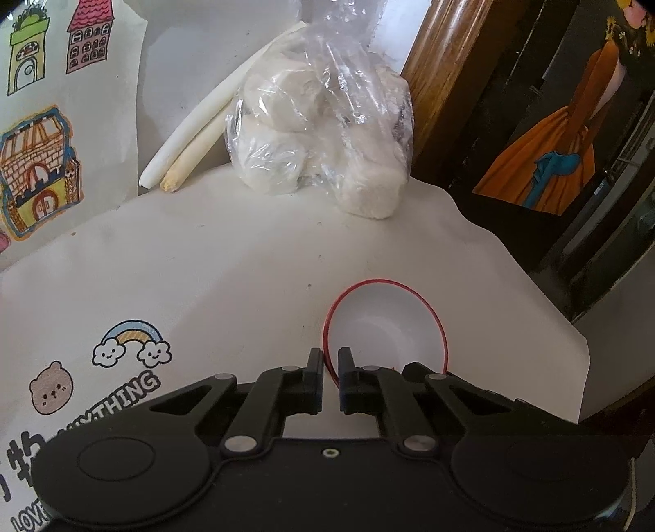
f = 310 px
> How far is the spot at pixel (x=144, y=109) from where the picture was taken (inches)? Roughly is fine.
8 in.
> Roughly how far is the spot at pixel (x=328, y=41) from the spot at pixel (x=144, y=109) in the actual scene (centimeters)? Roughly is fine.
17 cm.
